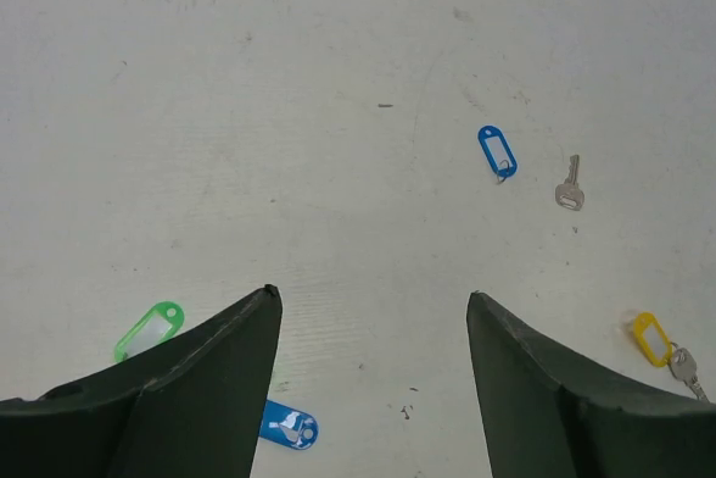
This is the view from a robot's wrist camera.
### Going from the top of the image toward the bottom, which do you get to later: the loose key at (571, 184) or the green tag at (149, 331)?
the green tag

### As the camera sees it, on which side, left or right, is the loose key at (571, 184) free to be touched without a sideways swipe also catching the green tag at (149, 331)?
right

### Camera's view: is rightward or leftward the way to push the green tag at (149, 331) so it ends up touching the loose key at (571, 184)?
rightward

